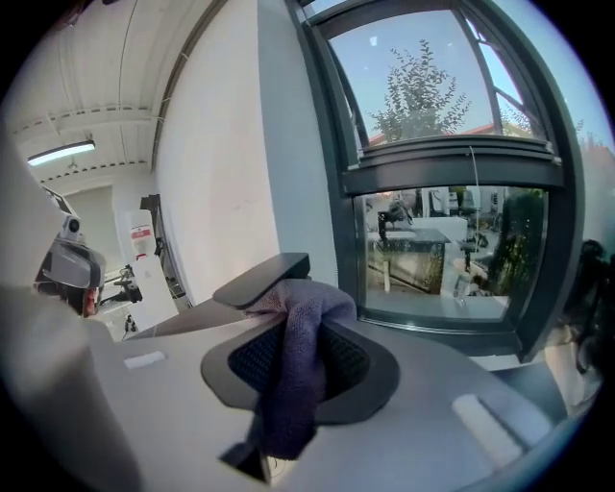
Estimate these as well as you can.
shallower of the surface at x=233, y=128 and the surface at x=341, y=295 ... the surface at x=341, y=295
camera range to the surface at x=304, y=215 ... 32 centimetres
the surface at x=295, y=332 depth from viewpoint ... 9 centimetres
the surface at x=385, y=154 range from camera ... 34 centimetres
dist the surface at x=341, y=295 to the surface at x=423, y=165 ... 43 centimetres
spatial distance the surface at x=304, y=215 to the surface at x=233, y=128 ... 27 centimetres
